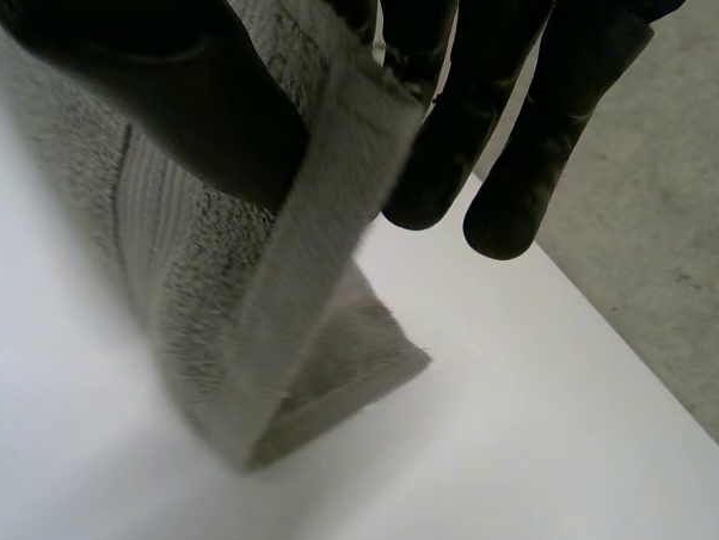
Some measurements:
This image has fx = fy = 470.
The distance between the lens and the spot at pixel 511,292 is 22.5 in.
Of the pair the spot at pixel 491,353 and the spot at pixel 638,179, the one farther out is the spot at pixel 638,179.
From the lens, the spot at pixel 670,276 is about 23.2 in away.
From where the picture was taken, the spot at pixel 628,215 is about 23.8 in away.
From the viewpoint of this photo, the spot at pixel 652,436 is 21.3 in away.
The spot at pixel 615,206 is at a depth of 24.2 in.
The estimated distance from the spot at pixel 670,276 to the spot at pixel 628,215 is 3.6 in.
